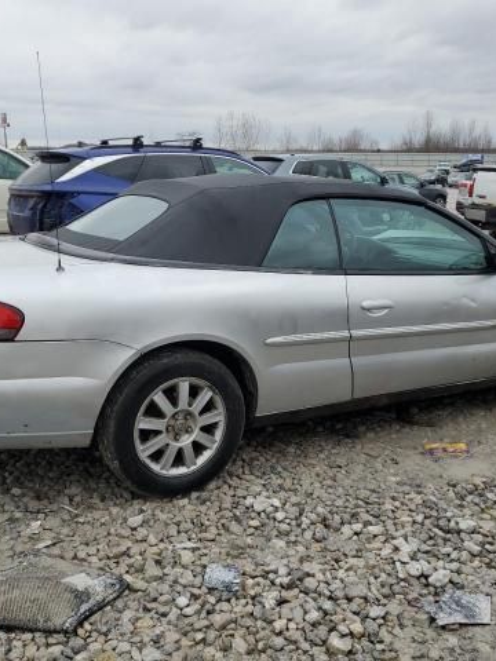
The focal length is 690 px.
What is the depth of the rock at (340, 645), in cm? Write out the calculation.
Opposite edges: (325, 644), (353, 644)
Physical size ~ 9.6 cm
Size in pixels = 353 - 325 = 28 px
Distance from the camera = focal length * physical size / size in pixels = 690 * 9.6 / 28 = 236.6 cm
